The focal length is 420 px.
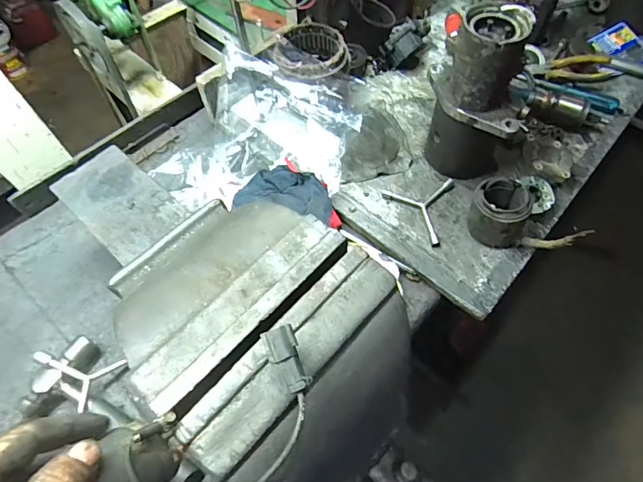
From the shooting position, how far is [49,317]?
64.8 cm

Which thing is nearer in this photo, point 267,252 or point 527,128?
point 267,252

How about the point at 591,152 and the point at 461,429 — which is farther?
the point at 461,429

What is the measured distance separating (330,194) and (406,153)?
0.16 metres

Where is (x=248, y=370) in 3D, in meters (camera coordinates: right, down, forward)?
(-0.052, 0.096, 0.319)

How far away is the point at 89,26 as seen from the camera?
77.2 cm

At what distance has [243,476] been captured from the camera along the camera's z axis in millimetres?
297

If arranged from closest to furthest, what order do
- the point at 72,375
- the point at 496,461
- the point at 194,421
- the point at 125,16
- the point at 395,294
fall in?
the point at 194,421
the point at 395,294
the point at 72,375
the point at 125,16
the point at 496,461

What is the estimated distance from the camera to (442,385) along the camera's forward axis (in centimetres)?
128.1

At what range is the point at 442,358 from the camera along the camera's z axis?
49.83 inches

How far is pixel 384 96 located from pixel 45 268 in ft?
2.13

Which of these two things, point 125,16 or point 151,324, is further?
point 125,16

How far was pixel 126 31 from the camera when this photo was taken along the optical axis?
2.749 feet

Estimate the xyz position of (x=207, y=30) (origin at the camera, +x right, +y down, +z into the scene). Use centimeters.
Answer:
(-30.8, -58.0, 115.8)

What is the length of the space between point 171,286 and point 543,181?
22.61 inches

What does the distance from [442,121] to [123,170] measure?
46.0 centimetres

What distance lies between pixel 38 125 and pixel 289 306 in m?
0.68

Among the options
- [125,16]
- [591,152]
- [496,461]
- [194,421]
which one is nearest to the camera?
[194,421]

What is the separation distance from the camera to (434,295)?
2.059 feet

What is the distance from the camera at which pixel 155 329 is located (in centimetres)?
35.4

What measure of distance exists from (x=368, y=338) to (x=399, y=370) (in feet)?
0.15

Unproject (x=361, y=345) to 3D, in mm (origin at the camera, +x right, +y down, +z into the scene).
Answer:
(33, 82, 334)

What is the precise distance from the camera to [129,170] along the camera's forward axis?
0.58m
